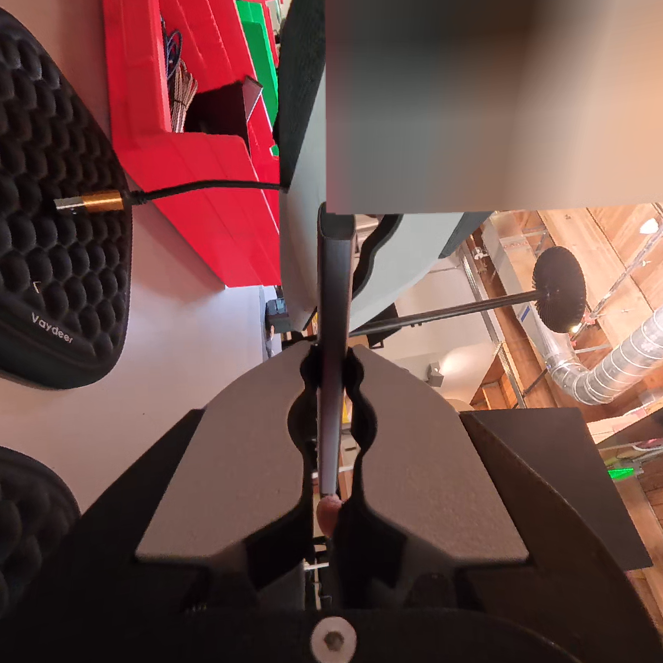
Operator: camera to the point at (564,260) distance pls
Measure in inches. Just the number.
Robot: 70.3
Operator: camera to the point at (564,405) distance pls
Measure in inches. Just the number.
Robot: 168.3
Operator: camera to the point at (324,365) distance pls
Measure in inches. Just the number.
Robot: 4.7
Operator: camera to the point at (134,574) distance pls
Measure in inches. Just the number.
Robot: 2.3
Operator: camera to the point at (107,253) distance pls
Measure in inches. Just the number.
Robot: 9.6
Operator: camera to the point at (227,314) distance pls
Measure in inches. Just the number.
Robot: 21.5
